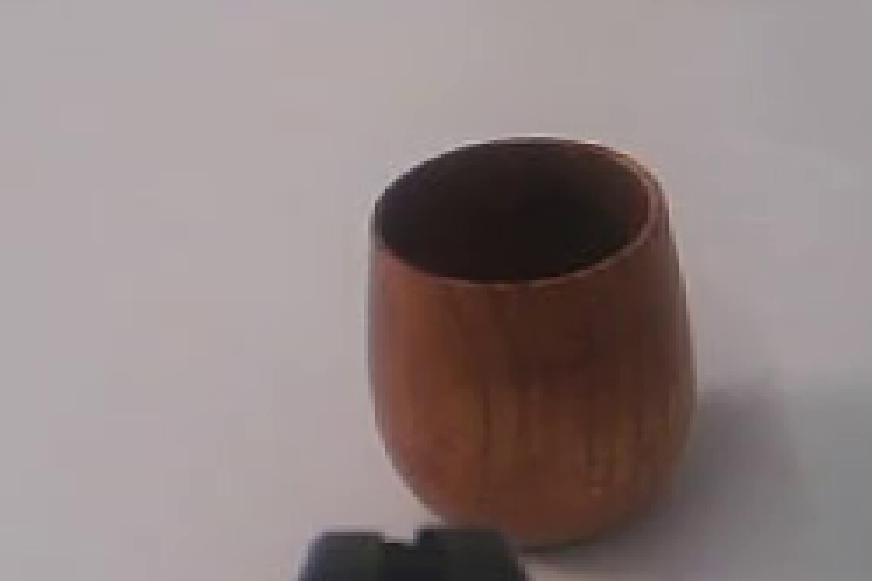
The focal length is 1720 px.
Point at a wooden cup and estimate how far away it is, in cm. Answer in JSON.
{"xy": [530, 313], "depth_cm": 35.8}
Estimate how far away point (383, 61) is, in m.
0.64
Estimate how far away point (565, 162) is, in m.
0.41
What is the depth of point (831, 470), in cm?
40.9
